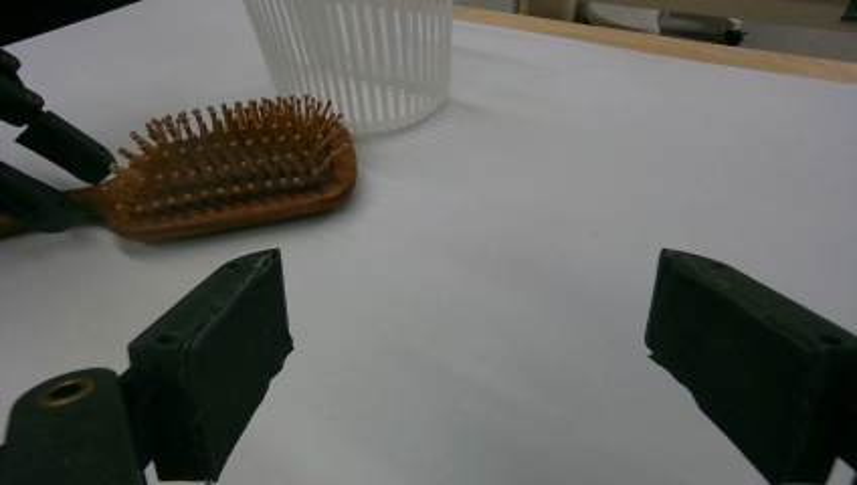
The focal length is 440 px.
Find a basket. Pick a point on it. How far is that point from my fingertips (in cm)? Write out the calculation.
Where the fingertips would meet: pixel (462, 267), depth ≈ 11.2 cm
Basket: pixel (354, 61), depth ≈ 25.0 cm
Ahead = object depth − fingertip depth = 25.0 − 11.2 = 13.8 cm
Right of the fingertips ≈ -5.0 cm
Down from the fingertips ≈ -11.0 cm
Straight-line distance = √(ahead² + right² + down²) = √(13.8² + (-5.0)² + (-11.0)²) = 18.3 cm
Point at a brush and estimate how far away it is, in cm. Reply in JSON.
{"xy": [231, 176], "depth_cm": 22.9}
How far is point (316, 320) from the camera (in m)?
0.19
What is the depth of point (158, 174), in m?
0.23
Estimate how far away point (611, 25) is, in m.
1.66
